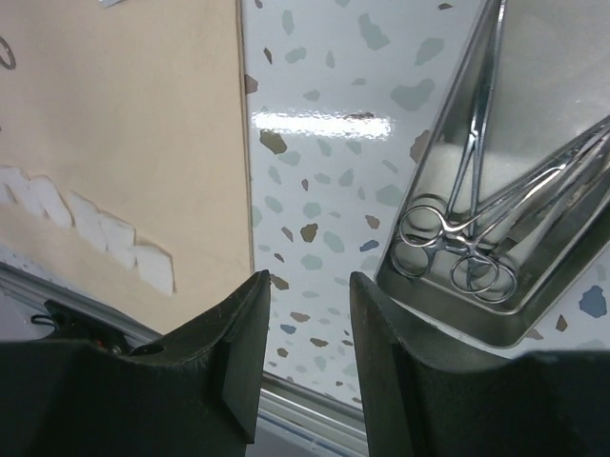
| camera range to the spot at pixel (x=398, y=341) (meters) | 0.08 |
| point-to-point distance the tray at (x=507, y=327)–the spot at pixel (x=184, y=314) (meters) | 0.34 |
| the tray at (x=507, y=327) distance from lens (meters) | 0.22 |
